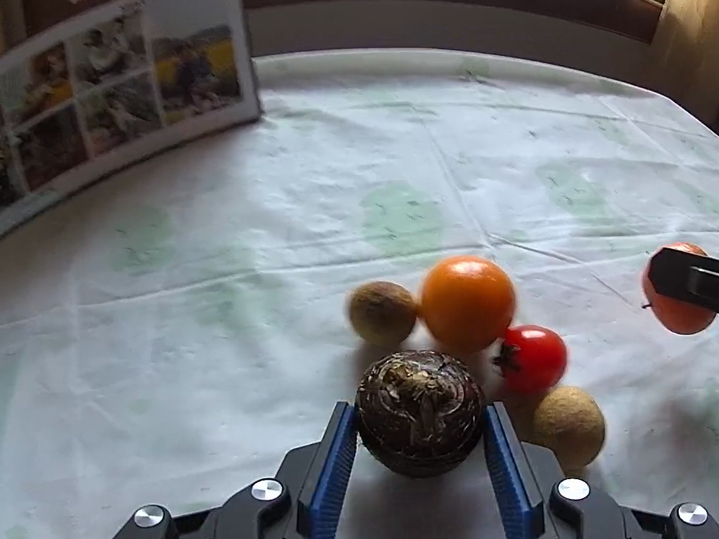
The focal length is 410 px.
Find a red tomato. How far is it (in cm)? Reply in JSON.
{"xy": [532, 358], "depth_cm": 14.0}
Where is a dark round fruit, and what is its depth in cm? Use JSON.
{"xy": [419, 403], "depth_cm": 10.5}
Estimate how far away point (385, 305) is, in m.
0.15
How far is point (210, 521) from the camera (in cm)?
7.0
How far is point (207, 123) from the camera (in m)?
0.27
